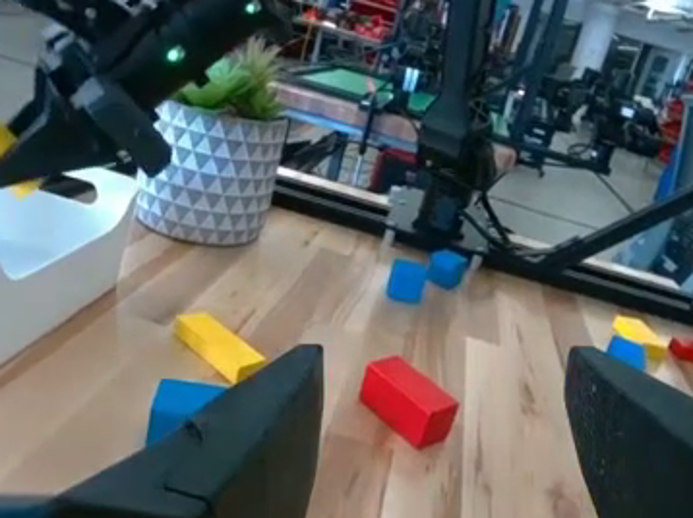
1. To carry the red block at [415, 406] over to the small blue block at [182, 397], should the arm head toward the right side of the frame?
no
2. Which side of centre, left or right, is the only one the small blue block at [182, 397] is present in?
left
